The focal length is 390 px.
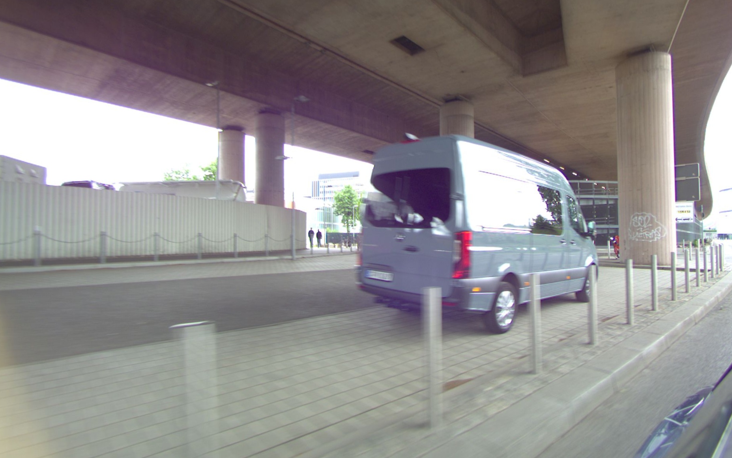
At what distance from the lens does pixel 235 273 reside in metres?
10.8

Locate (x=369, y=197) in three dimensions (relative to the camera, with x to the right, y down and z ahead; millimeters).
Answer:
(45, -463, 6004)

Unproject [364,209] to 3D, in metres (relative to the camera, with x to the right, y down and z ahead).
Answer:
(-0.02, -0.29, 5.95)

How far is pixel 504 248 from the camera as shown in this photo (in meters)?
5.37

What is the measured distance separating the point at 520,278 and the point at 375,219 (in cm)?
232

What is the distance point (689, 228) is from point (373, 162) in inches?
3230

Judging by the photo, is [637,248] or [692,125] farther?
[692,125]

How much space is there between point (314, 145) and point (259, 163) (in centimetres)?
1045

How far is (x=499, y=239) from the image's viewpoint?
17.4 ft

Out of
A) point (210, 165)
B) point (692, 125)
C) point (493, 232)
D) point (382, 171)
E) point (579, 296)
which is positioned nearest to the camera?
point (493, 232)

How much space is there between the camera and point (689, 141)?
43.2 metres

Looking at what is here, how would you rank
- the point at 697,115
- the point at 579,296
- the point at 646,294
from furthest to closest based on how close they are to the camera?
the point at 697,115 → the point at 646,294 → the point at 579,296

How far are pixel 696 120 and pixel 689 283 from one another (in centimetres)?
3538

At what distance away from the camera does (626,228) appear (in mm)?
16998

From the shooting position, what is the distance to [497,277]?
5.15 m

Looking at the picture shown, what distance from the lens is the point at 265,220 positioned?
72.1 feet

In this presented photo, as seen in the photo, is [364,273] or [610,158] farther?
[610,158]

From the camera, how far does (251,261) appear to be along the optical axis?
14446 millimetres

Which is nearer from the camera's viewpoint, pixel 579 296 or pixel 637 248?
pixel 579 296

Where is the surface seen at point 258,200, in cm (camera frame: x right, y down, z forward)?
(-683, -175, 2472)

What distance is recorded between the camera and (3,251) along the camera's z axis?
41.6 feet

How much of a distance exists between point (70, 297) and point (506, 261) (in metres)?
7.53

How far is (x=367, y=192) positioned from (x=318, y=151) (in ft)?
103
